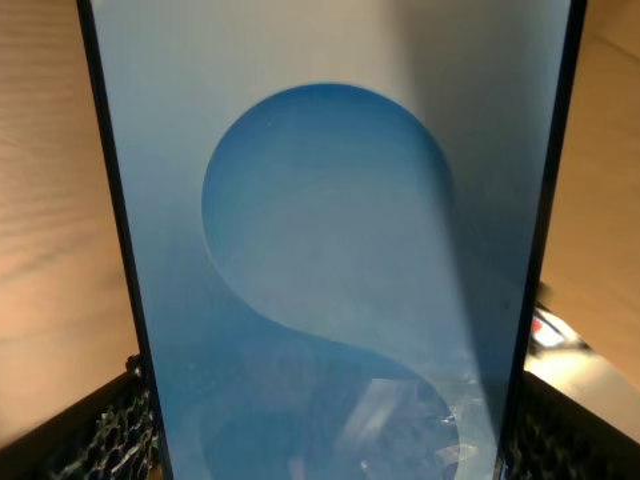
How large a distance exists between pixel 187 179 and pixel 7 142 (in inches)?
5.18

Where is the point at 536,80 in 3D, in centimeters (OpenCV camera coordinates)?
(3.5, -2.5, 6.8)

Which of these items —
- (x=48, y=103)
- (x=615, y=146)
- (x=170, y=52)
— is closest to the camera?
(x=170, y=52)

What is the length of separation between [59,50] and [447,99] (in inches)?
5.73

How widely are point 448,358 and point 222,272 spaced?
4.6 cm

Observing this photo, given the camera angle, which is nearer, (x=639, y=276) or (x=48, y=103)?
(x=48, y=103)

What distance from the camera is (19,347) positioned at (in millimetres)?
247

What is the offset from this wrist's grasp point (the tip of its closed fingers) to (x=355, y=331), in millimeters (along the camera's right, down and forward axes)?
(5, -16, -11)

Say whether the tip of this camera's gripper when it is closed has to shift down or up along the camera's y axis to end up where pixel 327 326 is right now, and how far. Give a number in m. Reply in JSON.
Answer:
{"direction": "up", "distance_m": 0.017}

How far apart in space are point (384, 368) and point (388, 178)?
3.8 cm

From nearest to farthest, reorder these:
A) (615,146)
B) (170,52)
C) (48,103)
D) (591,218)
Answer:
1. (170,52)
2. (48,103)
3. (615,146)
4. (591,218)

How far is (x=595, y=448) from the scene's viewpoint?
0.205ft

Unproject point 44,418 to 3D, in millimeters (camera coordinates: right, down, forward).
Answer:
(-200, 129, 317)

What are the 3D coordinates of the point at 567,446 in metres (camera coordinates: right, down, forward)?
(0.040, 0.034, 0.069)

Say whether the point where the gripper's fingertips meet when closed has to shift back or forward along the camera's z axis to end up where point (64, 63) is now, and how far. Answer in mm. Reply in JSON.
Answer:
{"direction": "forward", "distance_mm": 61}

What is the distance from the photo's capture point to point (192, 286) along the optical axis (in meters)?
0.080

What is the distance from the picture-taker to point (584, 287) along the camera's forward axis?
75.2 centimetres

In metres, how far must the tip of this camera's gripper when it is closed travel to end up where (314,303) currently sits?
0.025

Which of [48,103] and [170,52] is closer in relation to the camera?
[170,52]

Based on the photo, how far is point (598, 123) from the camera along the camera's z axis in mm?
676

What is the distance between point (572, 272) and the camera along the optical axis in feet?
2.497

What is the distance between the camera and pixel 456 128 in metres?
0.071

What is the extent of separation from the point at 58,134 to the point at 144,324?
0.129 metres

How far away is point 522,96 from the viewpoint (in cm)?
6.9

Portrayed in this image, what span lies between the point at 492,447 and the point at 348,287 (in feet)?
0.148

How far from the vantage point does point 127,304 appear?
0.941ft

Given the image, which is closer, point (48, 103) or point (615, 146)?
point (48, 103)
